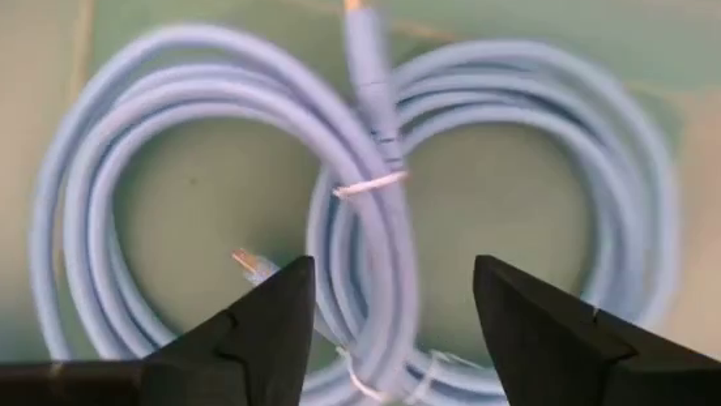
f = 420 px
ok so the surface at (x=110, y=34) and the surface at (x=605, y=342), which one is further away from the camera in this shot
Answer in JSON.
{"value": "surface at (x=110, y=34)"}
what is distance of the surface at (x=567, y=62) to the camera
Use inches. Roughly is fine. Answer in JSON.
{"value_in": 6}
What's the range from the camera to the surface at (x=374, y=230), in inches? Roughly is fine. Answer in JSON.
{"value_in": 5}
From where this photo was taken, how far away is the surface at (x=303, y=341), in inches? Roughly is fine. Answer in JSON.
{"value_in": 4}
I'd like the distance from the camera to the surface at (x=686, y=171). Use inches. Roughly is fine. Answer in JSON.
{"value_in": 7}
